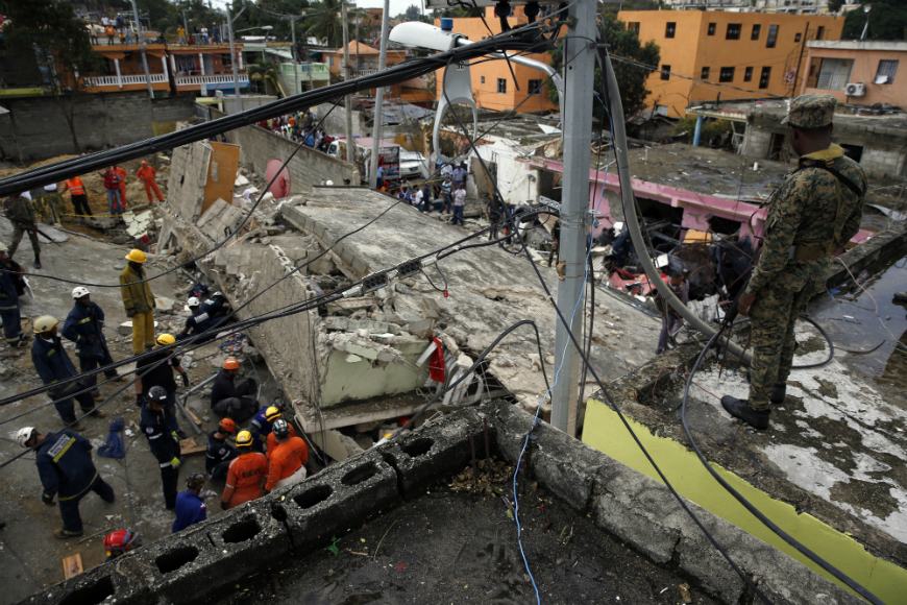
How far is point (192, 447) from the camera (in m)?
6.824
